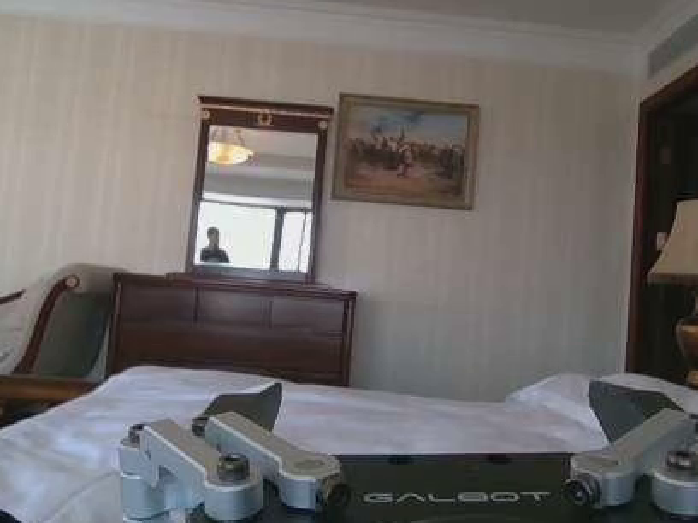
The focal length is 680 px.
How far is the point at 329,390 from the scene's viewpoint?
1.637 m

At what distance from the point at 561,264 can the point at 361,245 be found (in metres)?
1.137

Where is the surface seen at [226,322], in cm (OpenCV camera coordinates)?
(-57.4, 28.6, 326.2)

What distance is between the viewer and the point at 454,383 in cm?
371.5

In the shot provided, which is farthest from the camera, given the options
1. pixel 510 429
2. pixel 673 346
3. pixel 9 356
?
pixel 673 346

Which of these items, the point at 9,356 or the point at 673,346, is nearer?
the point at 9,356

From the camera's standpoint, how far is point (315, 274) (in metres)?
3.748

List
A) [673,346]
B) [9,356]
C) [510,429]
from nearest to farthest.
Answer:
[510,429]
[9,356]
[673,346]

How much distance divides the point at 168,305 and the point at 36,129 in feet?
4.504

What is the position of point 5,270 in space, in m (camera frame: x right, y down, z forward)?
(-1.837, 0.048, 3.762)

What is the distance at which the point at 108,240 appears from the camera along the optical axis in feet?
12.366

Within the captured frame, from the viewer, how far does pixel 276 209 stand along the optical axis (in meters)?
3.737

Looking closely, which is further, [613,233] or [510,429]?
[613,233]

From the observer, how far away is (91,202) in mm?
3780

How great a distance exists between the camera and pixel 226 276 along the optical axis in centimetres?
371.1

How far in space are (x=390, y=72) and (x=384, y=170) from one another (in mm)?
566

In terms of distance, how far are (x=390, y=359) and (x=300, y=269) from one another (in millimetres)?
703

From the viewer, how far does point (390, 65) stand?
3807mm

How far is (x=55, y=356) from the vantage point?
10.390 feet

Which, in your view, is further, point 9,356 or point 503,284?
point 503,284

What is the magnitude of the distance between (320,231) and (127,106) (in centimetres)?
127.5

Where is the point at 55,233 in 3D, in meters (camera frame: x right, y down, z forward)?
(-1.584, -0.156, 3.772)

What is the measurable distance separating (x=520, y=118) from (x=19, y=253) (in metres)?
2.866
